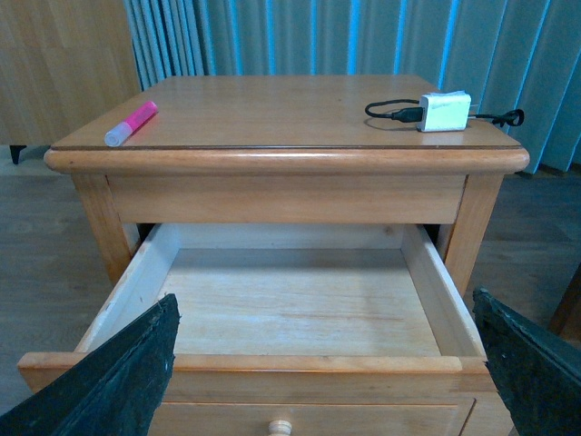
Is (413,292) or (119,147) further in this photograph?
(413,292)

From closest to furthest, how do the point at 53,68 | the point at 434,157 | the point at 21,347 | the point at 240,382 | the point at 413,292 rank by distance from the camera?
the point at 240,382 → the point at 434,157 → the point at 413,292 → the point at 21,347 → the point at 53,68

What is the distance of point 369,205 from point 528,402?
1.046 feet

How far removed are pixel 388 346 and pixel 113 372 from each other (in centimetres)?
36.7

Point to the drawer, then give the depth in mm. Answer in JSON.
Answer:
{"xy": [273, 366], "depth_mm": 256}

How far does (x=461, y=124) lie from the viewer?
39.5cm

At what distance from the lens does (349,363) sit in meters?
0.26

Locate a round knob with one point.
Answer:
(280,427)

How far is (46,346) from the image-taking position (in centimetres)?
76.4

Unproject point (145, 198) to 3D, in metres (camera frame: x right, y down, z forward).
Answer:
(-0.158, -0.026, 0.392)

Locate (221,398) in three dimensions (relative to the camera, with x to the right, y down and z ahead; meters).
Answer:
(-0.053, 0.134, 0.273)

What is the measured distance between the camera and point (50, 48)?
129.8 centimetres

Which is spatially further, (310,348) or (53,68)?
(53,68)

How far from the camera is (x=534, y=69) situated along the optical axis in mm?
1370

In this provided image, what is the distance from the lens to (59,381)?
66 mm

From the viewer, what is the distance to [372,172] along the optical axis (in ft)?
1.19

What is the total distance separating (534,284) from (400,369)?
0.93m

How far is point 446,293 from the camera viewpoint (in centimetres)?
37.1

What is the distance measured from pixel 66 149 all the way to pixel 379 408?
0.38m
